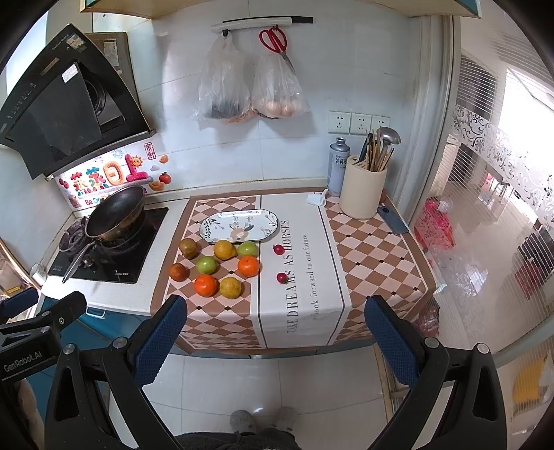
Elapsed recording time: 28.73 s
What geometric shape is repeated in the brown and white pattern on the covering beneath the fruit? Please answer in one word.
Diamonds
At what distance from the camera does the spot at 318,125 appear in centimeters? Leave out the unit.
73.0
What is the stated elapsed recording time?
The stated elapsed recording time is 28.73 s.
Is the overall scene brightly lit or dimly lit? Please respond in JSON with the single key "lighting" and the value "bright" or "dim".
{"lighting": "bright"}
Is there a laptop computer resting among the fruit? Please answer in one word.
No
